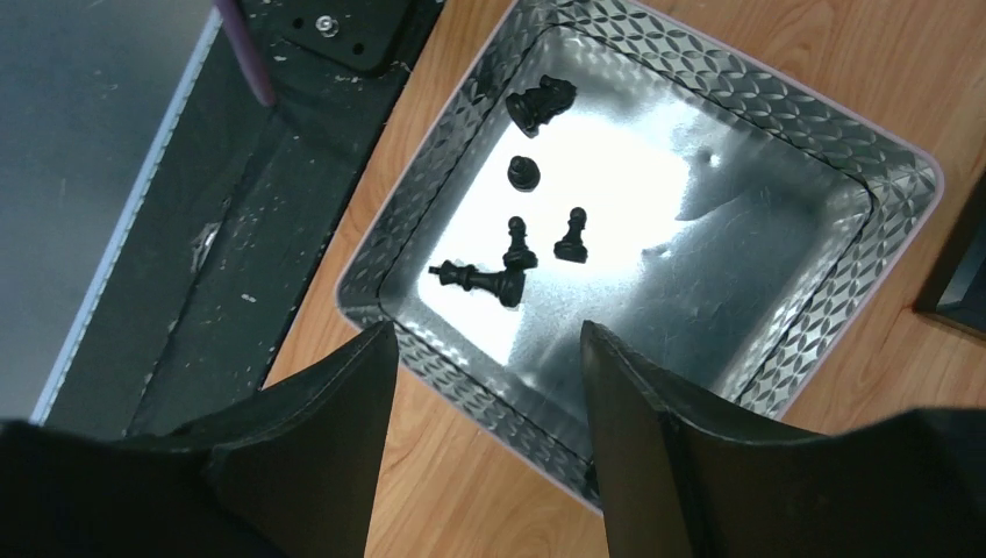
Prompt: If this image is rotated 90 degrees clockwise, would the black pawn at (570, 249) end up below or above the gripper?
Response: below

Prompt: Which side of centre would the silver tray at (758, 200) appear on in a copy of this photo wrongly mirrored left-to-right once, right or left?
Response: left

